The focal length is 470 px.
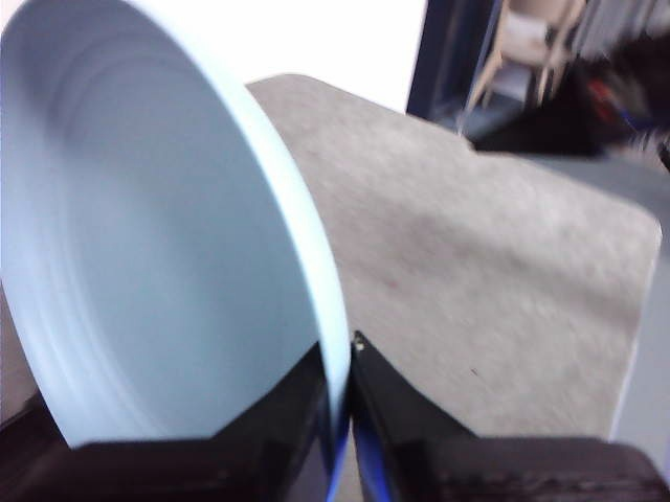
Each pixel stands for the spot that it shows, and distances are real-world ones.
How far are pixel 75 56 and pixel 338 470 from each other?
160 millimetres

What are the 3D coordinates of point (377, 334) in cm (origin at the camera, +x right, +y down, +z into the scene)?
(3.6, 8.7, 50.0)

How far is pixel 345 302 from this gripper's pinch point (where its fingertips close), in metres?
0.407

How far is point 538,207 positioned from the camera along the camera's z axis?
0.763 m

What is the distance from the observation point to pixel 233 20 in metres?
0.914

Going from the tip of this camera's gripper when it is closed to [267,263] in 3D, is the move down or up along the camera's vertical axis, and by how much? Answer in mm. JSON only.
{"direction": "up", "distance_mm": 26}

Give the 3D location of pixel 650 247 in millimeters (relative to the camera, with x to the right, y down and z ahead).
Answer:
(458, -7, 711)

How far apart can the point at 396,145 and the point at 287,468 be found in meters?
0.841

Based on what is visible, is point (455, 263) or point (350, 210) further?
point (350, 210)

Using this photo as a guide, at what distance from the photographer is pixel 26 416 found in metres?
0.360

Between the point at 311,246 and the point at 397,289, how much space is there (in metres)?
0.462

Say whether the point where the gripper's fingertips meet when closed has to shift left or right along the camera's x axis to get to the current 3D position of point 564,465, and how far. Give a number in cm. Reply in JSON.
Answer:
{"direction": "right", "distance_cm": 2.4}

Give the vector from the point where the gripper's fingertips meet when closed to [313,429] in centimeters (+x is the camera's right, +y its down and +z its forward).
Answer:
(-0.6, 0.3, -3.6)

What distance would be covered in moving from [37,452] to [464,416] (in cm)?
34.6

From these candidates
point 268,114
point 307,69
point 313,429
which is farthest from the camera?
point 307,69

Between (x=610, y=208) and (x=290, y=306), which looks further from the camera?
(x=610, y=208)

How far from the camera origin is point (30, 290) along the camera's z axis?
21.4 centimetres

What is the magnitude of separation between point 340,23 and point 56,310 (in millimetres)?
1199

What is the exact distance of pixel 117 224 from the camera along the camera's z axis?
0.646 feet

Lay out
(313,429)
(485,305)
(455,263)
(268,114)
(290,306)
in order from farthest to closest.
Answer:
(268,114)
(455,263)
(485,305)
(290,306)
(313,429)

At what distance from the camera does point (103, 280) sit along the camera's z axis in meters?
0.212

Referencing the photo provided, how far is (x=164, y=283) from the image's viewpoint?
19.1 cm

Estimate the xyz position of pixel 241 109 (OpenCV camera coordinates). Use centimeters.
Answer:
(-2.2, -3.1, 10.5)

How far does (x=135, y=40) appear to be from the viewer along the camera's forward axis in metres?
0.148

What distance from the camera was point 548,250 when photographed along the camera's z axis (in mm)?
670

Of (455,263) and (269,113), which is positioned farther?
(269,113)

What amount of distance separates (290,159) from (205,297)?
88 mm
